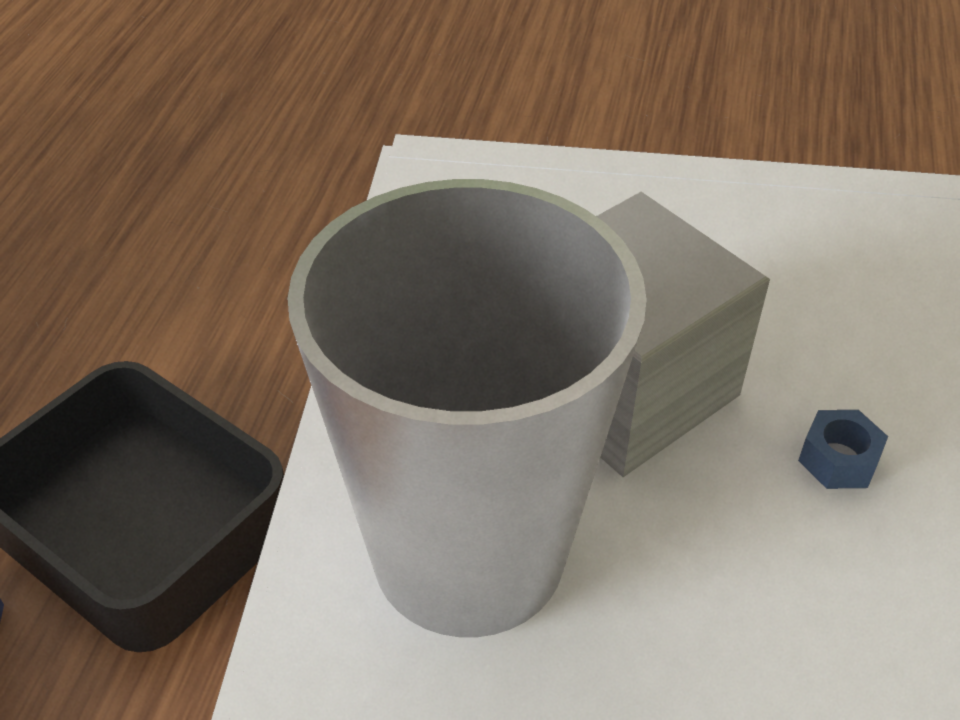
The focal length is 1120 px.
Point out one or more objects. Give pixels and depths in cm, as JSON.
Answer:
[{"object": "bin", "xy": [135, 503], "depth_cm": 78.2}]

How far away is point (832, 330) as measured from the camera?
0.341 metres

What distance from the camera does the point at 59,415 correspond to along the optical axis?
0.786 meters

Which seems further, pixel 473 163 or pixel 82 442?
pixel 82 442

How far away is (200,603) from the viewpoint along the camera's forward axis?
0.718 m

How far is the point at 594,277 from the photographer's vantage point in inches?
9.32

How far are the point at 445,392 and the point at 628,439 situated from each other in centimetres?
5.0

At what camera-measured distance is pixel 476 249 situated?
0.251 m

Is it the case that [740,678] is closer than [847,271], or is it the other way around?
[740,678]

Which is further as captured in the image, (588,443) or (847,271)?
(847,271)

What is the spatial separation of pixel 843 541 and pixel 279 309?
0.689 m

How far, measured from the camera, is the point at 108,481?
0.795m

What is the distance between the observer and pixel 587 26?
1230mm

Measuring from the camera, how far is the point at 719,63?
118.0 centimetres

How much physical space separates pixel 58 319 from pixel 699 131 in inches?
24.27

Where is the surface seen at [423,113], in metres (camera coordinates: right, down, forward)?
(-0.056, -0.245, 1.115)

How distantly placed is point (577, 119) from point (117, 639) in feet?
2.177

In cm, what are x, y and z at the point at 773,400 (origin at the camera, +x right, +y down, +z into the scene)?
(8.4, 1.2, 32.1)
